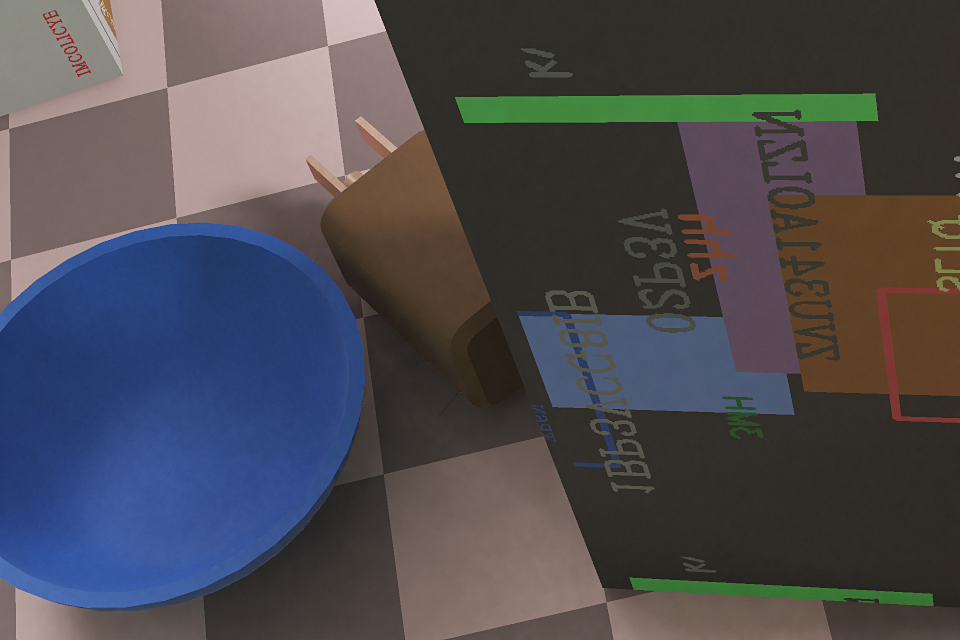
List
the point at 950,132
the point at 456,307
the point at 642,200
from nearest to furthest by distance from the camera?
1. the point at 950,132
2. the point at 642,200
3. the point at 456,307

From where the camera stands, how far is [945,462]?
32.8 cm

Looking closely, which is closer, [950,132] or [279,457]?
[950,132]

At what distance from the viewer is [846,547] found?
0.36 m

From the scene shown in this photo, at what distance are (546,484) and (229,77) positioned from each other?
5.11 inches

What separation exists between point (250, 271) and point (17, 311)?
0.04 metres

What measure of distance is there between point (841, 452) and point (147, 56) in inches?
8.45

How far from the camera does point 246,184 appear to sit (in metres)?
0.46

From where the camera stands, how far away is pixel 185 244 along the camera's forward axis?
1.384ft

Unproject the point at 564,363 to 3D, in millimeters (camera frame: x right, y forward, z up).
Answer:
(13, 322, -6)

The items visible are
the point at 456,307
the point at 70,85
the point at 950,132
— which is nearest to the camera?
the point at 950,132

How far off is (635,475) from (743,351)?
0.144ft

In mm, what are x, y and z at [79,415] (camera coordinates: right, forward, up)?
(-78, 425, -19)

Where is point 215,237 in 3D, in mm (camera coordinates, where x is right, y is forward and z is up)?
(-51, 419, 16)

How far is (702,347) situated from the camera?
312 millimetres

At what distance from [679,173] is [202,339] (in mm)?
173

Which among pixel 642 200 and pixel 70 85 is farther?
pixel 70 85

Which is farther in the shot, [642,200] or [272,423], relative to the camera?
[272,423]

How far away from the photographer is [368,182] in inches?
16.26

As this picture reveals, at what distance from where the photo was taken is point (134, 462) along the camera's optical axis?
16.46 inches

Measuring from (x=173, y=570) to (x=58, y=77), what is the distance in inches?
5.11

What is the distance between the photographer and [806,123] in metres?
0.26

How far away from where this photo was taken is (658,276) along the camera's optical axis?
0.977 ft
